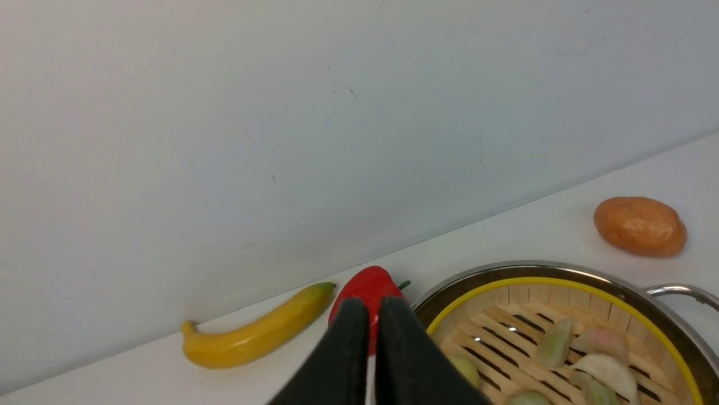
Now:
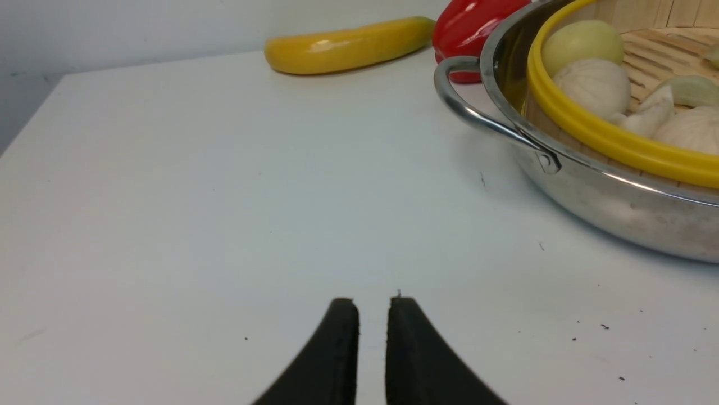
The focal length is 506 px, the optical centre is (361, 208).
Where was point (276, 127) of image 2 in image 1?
out of view
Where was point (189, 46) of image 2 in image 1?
[112, 343]
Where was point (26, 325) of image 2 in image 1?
out of view
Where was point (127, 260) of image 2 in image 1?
out of view
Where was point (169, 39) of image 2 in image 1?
[92, 344]
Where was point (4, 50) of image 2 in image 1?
out of view
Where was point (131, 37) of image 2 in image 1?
[55, 353]
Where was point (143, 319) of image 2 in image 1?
out of view
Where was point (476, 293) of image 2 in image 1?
out of view
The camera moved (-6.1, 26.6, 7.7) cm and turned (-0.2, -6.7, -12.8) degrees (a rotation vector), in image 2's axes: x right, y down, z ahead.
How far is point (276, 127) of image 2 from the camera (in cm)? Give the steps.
Match in image 1: out of view, so can't triangulate
Estimated depth ≈ 43.2 cm
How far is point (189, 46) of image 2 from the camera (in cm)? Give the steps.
Match in image 1: (112, 343)
Lens distortion: small
Without the rotation = (112, 343) rotated by (0.2, 6.7, 12.8) degrees = (160, 285)
Shift in y = 285 - 46 = 239 px
Pixels from centre = 285 - 208 = 77 px
Depth = (focal length × move down - pixels from centre × move ahead) / shift = (506 × 26.6 - 77 × 7.7) / 239 = (13459.6 - 592.9) / 239 = 12866.7 / 239 = 53.8 cm
